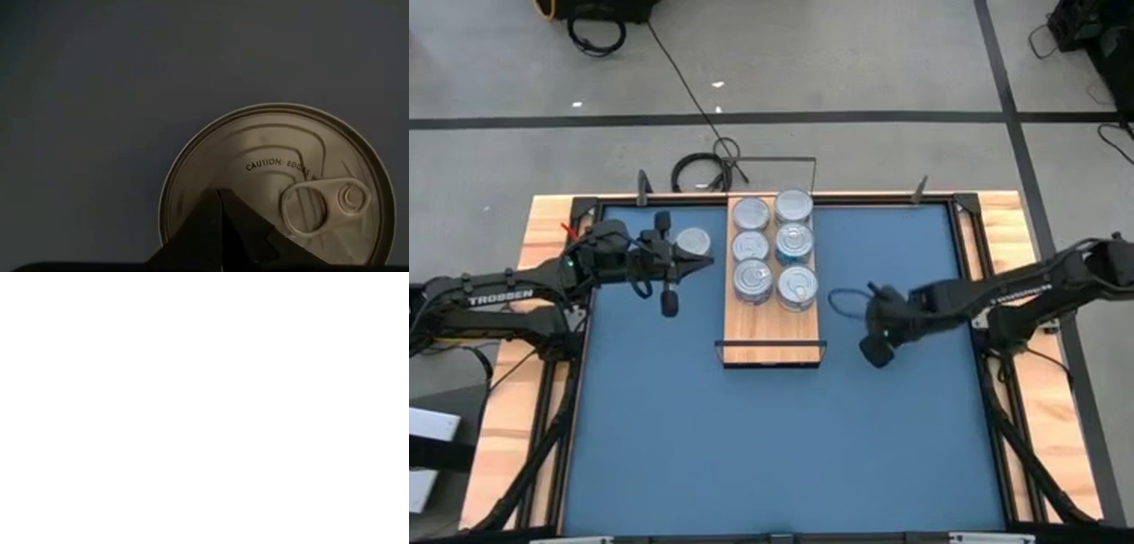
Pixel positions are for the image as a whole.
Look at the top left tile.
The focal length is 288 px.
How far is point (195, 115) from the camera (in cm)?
13.0
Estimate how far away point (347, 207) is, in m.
0.12
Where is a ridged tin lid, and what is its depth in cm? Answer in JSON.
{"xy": [291, 168], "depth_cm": 11.8}
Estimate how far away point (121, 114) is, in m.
0.13
